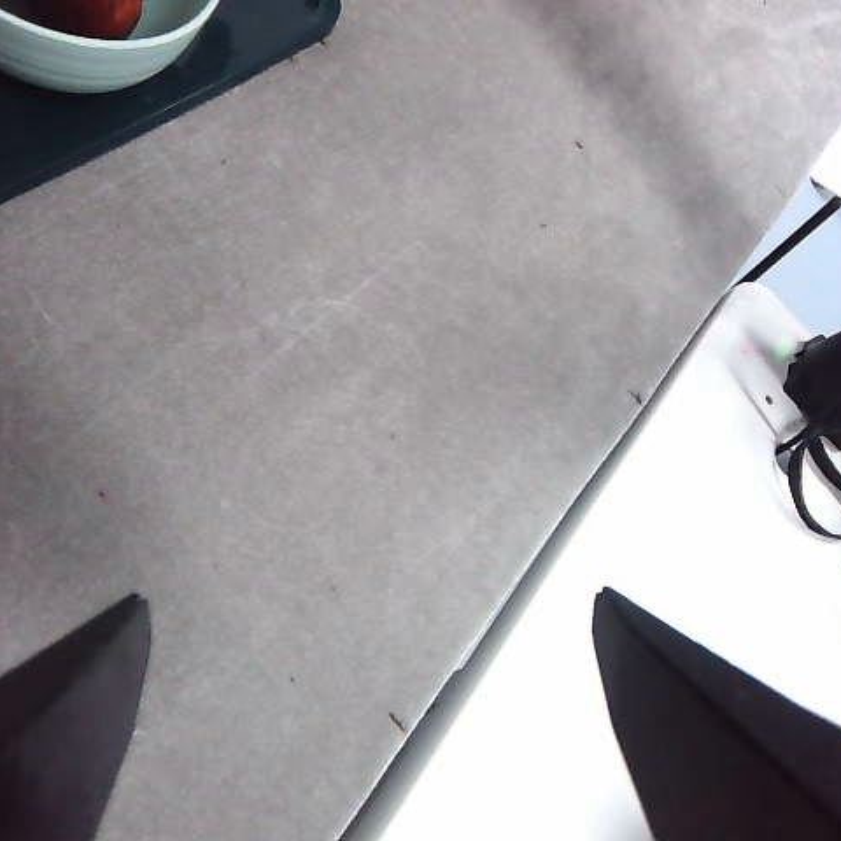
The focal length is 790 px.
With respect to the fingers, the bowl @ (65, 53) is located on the left.
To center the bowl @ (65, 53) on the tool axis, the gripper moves 11.0 centimeters left and 9.4 centimeters up.
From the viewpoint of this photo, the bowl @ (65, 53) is 28.4 centimeters away.
